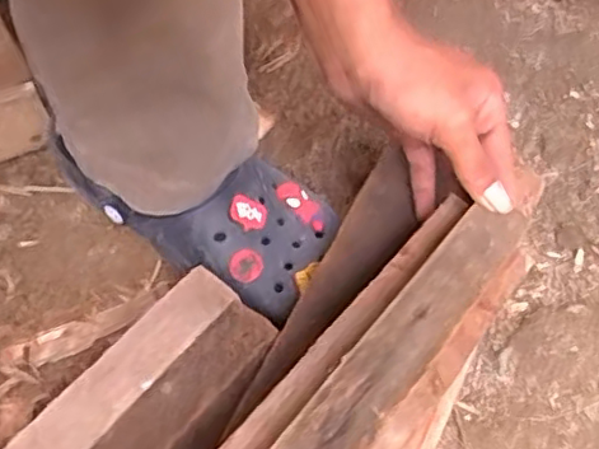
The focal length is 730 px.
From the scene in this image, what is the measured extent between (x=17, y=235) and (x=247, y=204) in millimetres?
180

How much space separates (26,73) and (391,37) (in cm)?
28.8

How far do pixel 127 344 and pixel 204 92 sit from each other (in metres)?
0.160

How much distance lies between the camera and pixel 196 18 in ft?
1.032

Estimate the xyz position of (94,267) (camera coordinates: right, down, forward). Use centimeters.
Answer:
(-14.2, 3.0, 55.3)

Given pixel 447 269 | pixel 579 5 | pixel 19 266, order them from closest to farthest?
pixel 447 269 → pixel 19 266 → pixel 579 5

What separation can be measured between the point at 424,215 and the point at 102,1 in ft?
0.752

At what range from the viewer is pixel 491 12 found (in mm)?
663

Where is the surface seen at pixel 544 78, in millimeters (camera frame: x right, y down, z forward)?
(214, -128, 613)

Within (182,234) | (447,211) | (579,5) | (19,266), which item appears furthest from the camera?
(579,5)

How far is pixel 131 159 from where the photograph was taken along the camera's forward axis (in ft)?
1.427

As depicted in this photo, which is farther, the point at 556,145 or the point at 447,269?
the point at 556,145

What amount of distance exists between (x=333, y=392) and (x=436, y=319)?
6.5cm

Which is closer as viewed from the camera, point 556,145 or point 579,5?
point 556,145

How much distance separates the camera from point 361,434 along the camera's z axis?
1.028 feet

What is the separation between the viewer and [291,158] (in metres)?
0.598

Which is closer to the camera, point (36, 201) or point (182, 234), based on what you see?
point (182, 234)

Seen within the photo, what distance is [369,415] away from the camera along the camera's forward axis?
31.8cm

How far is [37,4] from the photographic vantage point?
0.349 metres

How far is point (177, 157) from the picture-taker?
41.9cm

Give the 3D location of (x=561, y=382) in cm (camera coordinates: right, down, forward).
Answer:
(17.0, 10.3, 46.0)

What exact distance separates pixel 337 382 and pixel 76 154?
23.0 centimetres

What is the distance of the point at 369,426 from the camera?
0.315 metres
